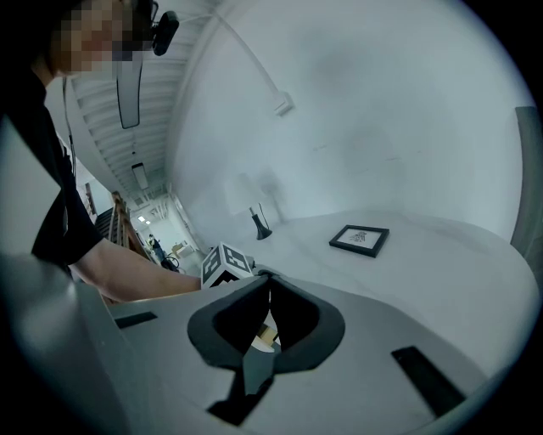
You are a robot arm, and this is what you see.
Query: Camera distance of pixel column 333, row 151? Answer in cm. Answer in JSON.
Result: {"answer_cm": 47.7}
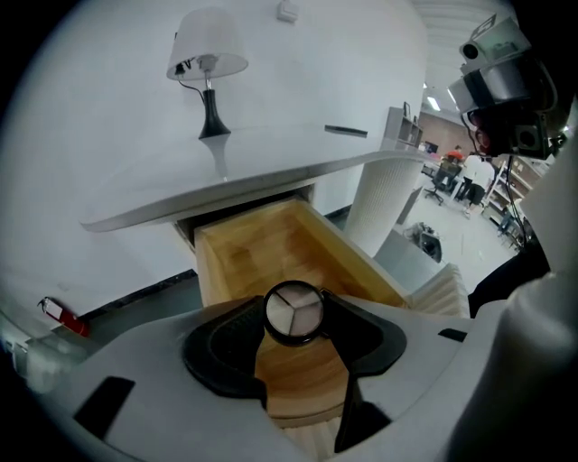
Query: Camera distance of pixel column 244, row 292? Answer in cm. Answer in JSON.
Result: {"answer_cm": 24.5}
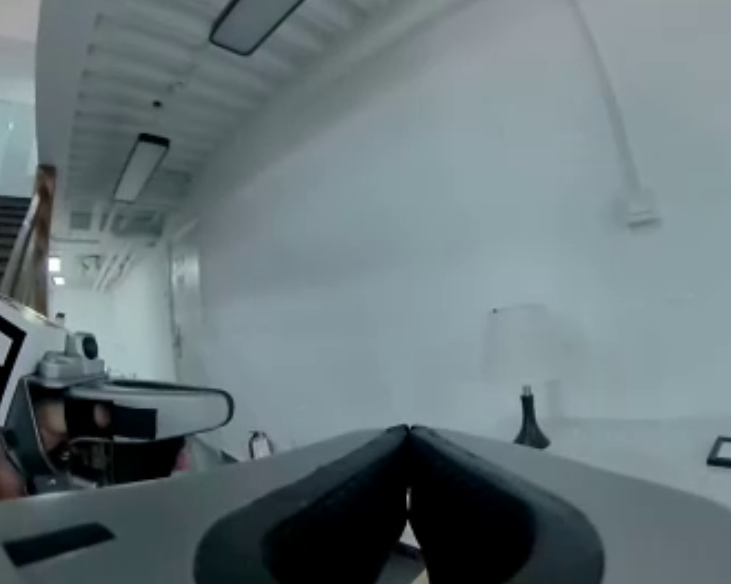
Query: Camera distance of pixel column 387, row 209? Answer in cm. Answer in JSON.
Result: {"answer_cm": 132.6}
